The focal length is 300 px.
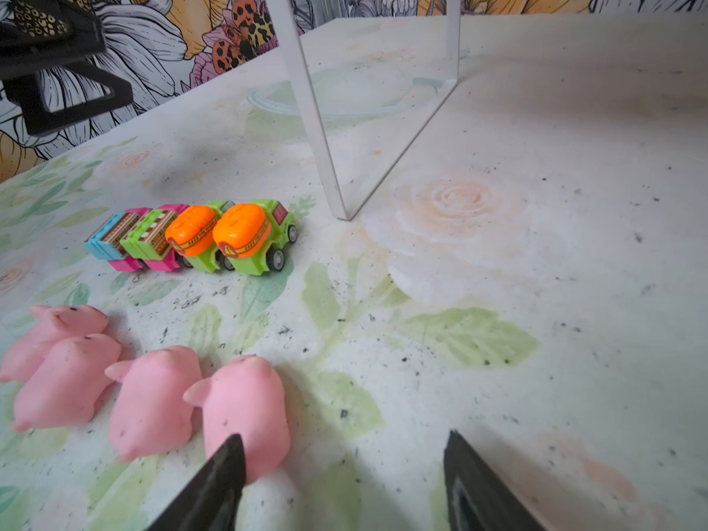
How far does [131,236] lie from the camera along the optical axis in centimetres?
17.9

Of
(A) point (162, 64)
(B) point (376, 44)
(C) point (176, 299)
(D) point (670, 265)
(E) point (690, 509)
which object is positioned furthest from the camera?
(A) point (162, 64)

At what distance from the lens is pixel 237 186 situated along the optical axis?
0.863ft

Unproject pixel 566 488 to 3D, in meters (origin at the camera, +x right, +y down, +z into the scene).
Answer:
(0.067, 0.066, 0.093)

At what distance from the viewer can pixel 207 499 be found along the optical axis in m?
0.064

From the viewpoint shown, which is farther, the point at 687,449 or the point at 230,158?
the point at 230,158

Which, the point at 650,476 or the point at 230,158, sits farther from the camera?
the point at 230,158

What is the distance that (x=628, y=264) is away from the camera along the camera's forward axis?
0.458ft

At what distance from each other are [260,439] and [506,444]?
0.282 feet

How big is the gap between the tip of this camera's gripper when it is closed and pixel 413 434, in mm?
33

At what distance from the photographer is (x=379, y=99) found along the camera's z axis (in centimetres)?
31.8

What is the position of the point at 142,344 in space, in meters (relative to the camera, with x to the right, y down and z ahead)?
(-0.122, 0.043, 0.166)

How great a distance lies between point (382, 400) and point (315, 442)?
0.101 feet

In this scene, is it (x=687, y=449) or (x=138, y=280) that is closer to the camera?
(x=687, y=449)

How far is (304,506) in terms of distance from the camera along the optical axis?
0.334 ft

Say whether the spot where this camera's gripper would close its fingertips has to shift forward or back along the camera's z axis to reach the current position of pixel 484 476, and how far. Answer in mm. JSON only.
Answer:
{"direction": "back", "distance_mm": 20}

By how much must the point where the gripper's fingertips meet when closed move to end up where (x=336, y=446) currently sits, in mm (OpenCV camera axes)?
(-3, 11, 21)

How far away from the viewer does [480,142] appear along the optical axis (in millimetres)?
229

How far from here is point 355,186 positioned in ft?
0.739

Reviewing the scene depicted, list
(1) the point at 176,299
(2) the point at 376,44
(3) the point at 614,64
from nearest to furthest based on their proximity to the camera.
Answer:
(1) the point at 176,299 → (3) the point at 614,64 → (2) the point at 376,44

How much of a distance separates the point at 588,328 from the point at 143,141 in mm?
500

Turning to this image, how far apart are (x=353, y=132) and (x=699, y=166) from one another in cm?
22.8

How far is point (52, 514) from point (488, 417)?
7.21 inches

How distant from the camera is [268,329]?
0.511 feet

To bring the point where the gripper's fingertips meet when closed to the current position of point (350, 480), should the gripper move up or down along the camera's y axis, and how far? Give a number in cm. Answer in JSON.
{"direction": "down", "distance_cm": 1.8}

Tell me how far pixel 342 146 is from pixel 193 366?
0.673 feet

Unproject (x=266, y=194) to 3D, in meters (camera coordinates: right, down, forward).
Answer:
(-0.072, -0.053, 0.244)
